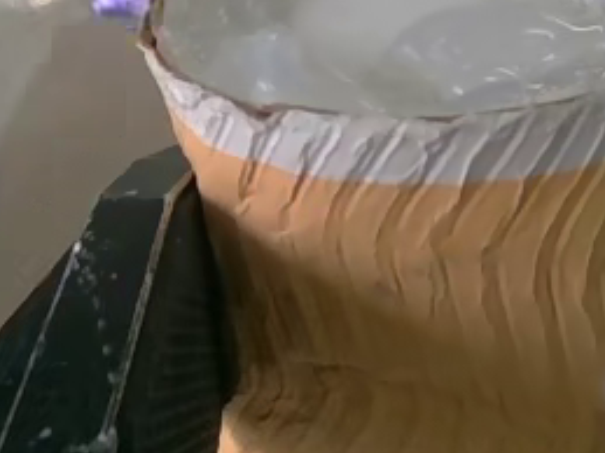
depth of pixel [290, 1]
85 millimetres
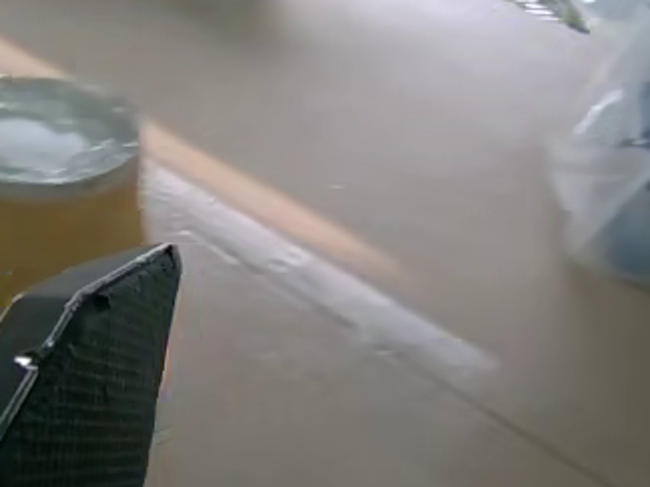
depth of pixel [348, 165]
360 millimetres
